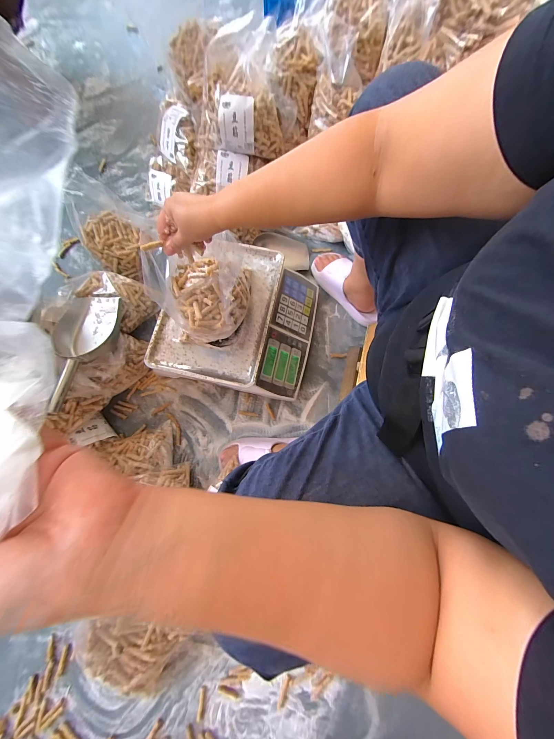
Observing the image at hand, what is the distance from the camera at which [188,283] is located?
511 mm

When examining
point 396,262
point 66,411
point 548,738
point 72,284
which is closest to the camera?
point 548,738

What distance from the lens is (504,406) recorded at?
14.7cm

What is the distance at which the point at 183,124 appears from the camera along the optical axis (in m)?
0.66

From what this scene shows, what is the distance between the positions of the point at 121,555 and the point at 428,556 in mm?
187

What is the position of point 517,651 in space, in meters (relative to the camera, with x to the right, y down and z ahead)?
(0.115, 0.135, 0.128)

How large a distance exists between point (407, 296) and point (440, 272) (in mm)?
49

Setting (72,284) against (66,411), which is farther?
(72,284)

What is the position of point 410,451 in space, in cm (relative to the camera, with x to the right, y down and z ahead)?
(14.1, 8.6, 28.2)

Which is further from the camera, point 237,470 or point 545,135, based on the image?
point 237,470

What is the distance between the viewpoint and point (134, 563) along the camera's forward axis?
12.5 centimetres

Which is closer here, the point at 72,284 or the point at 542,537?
the point at 542,537

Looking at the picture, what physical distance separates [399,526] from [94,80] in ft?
4.89

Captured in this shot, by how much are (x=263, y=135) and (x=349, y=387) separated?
606 millimetres

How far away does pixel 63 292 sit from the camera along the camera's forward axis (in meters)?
0.58

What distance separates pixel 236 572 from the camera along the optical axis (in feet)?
0.47

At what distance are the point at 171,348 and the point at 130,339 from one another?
14.0 centimetres

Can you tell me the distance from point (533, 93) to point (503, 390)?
0.18 metres

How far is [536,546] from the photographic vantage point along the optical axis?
0.13 meters

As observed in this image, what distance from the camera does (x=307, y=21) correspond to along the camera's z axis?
565mm

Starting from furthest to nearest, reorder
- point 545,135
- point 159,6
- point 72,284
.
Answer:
point 159,6 → point 72,284 → point 545,135

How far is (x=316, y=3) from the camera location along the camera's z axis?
54.1cm

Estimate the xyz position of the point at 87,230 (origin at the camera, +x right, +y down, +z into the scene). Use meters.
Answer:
(-0.459, -0.337, 0.647)
